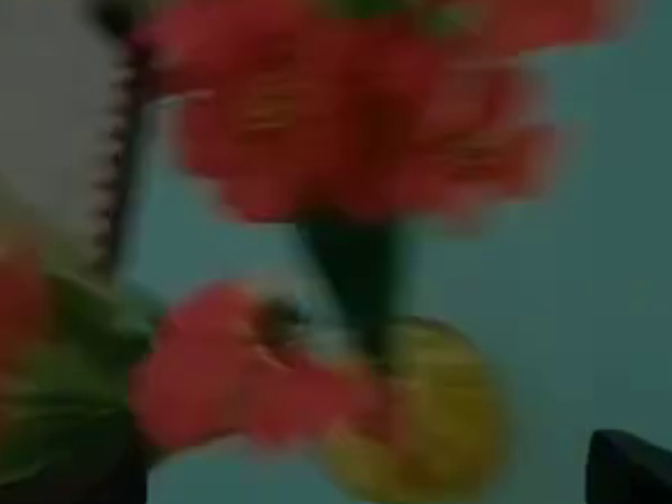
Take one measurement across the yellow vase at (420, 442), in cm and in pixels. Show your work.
Actual size ≈ 6.6 cm
Edges: (384, 502), (476, 352)
Size in pixels = √((476 − 384)² + (502 − 352)²) = 176 px
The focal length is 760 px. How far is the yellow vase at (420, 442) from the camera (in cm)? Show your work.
Distance = focal length × actual size / size in pixels = 760 × 6.6 / 176 = 28.5 cm
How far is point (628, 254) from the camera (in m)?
0.336
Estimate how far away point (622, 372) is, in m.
0.322
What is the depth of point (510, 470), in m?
0.329
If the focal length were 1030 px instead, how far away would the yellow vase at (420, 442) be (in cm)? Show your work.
Distance = focal length × actual size / size in pixels = 1030 × 6.6 / 176 = 38.6 cm
